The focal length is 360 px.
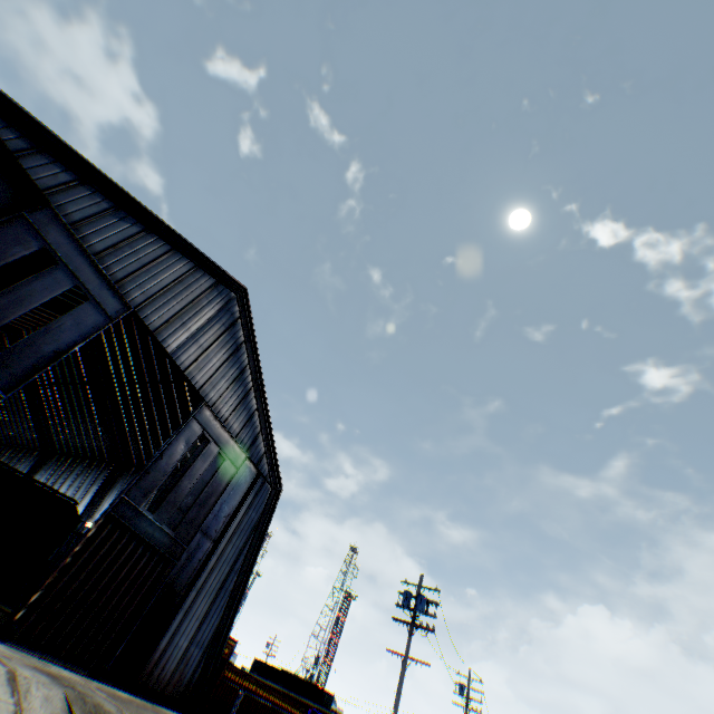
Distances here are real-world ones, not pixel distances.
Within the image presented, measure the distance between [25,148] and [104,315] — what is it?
6161 mm

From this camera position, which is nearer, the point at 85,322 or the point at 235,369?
the point at 85,322

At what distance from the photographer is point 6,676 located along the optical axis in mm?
8414

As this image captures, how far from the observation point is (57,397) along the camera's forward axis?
34.7 m

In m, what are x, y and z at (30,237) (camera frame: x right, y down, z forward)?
(-11.48, -4.22, 12.56)

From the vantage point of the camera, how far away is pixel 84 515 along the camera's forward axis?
2877 centimetres

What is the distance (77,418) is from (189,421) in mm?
24251

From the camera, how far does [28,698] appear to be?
8391 mm

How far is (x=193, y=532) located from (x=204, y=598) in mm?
3741

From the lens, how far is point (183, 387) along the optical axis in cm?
2588

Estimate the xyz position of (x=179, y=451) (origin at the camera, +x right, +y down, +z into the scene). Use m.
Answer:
(-8.59, 4.55, 17.23)

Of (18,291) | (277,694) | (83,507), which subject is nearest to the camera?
(18,291)

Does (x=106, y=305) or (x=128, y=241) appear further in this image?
(x=128, y=241)

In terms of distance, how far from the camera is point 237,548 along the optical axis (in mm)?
20344

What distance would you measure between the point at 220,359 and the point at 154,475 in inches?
260

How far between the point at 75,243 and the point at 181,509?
1252 centimetres

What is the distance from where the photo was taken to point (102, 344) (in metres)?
29.4

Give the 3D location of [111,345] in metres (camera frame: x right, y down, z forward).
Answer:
(-19.88, -0.95, 28.84)

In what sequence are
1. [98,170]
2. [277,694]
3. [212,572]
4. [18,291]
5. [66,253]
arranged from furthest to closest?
[277,694] → [212,572] → [98,170] → [66,253] → [18,291]

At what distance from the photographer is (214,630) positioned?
18.8 meters

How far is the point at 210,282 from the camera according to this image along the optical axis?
19531 mm

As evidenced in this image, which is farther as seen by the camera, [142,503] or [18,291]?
[142,503]

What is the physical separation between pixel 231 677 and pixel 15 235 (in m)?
25.4
